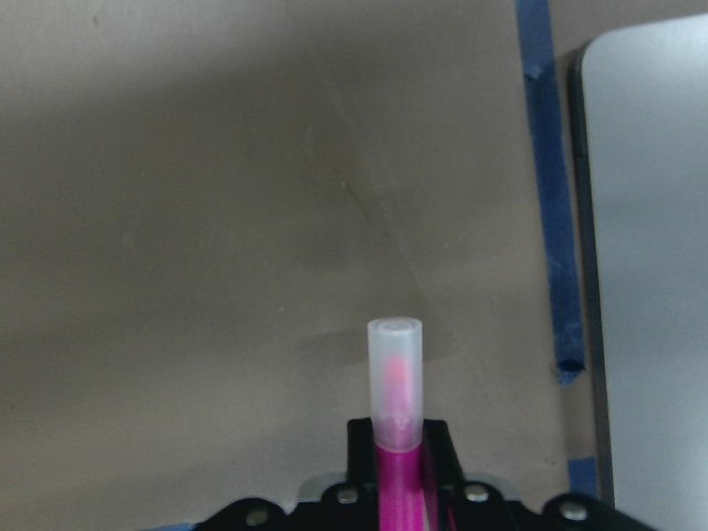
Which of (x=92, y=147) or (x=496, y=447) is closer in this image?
(x=92, y=147)

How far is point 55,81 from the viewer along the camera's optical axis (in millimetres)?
152

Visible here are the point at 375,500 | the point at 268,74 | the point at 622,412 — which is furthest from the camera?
the point at 622,412

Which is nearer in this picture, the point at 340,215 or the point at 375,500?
the point at 375,500

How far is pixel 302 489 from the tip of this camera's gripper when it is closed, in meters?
0.038

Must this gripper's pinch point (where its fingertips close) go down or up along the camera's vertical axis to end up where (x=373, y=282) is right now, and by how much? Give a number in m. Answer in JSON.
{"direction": "up", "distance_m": 0.053}

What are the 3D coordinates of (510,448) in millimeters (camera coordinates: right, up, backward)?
(54, -64, -180)

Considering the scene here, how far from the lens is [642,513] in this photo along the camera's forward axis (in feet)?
0.594

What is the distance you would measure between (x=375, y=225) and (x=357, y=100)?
3.8 centimetres

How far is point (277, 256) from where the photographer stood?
16.4 centimetres

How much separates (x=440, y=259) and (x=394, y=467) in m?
0.065

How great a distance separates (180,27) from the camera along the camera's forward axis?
15.0 cm

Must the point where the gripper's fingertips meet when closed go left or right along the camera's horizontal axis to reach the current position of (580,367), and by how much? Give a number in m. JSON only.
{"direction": "right", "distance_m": 0.063}

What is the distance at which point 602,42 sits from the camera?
14.7 centimetres

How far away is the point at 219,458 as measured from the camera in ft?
0.586

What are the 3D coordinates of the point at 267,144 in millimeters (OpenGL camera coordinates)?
(-27, 38, -157)

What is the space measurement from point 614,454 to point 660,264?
0.221 ft

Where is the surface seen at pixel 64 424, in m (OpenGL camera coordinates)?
(-0.100, -0.054, -0.175)

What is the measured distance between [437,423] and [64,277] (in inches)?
4.96

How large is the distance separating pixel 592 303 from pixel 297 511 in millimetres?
113

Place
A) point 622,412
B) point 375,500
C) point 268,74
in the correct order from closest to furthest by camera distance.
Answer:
1. point 375,500
2. point 268,74
3. point 622,412

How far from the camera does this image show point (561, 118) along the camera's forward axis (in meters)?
0.157

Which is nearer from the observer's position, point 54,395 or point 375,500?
point 375,500

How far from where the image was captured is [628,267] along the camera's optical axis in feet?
0.531

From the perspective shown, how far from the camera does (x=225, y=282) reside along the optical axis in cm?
16.6

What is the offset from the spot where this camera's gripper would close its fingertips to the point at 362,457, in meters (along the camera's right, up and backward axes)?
(-0.011, 0.008, 0.027)
